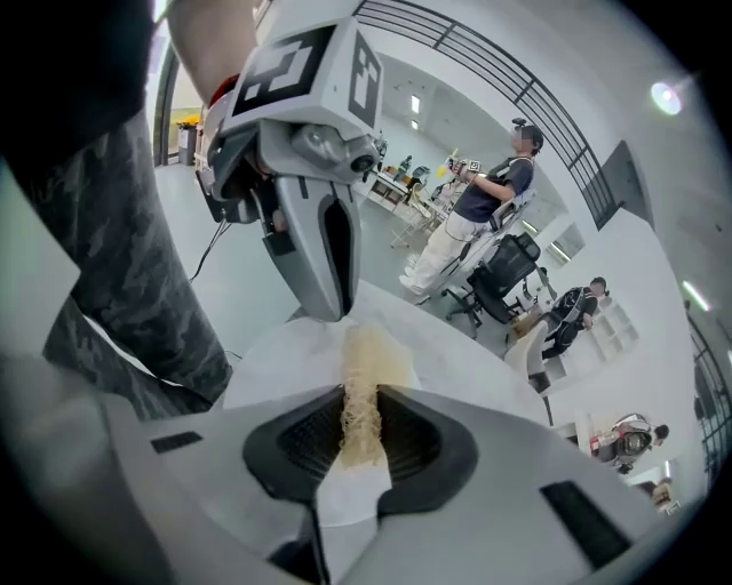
| sensor-to-spot at (414, 259) distance | 215 centimeters |
| range the spot at (453, 345) to the spot at (342, 158) | 25 centimeters |
| distance from camera to the spot at (395, 311) | 21 centimeters |
| the spot at (342, 158) depth value | 9 centimeters |
